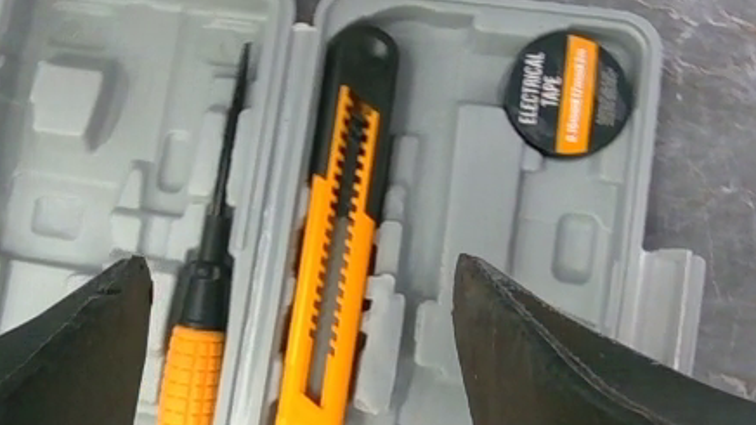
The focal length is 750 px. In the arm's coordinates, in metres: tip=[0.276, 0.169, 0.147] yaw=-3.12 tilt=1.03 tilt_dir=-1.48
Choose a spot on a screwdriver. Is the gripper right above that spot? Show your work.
Screwdriver: pixel (195, 344)
Going straight down, the gripper lands at: (346, 280)
Error right in the image ≈ -0.053 m
Error up in the image ≈ -0.022 m
Image right, in the arm's axes = (cos(yaw), sin(yaw)) = (cos(-3.12), sin(-3.12)) = (-1.000, -0.022)
Image up, in the arm's axes = (-sin(yaw), cos(yaw)) = (0.022, -1.000)
Move = error right × image right + error up × image up = -0.053 × (-1.000, -0.022) + (-0.022) × (0.022, -1.000) = (0.053, 0.023) m
Goal = tip + move = (0.276, 0.169) + (0.053, 0.023) = (0.329, 0.192) m
Length of the move = √(0.053² + 0.023²) = 0.058 m
Lined up (within 0.02 m)? 0.058 ≥ 0.02, so no
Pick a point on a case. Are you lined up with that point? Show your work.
Case: pixel (113, 37)
Going straight down, the gripper lands at: (346, 280)
Error right in the image ≈ -0.094 m
Error up in the image ≈ 0.098 m
Image right, in the arm's axes = (cos(yaw), sin(yaw)) = (cos(-3.12), sin(-3.12)) = (-1.000, -0.022)
Image up, in the arm's axes = (-sin(yaw), cos(yaw)) = (0.022, -1.000)
Move = error right × image right + error up × image up = -0.094 × (-1.000, -0.022) + 0.098 × (0.022, -1.000) = (0.096, -0.096) m
Goal = tip + move = (0.276, 0.169) + (0.096, -0.096) = (0.372, 0.073) m
Length of the move = √(0.096² + (-0.096)²) = 0.136 m
Lined up (within 0.02 m)? 0.136 ≥ 0.02, so no
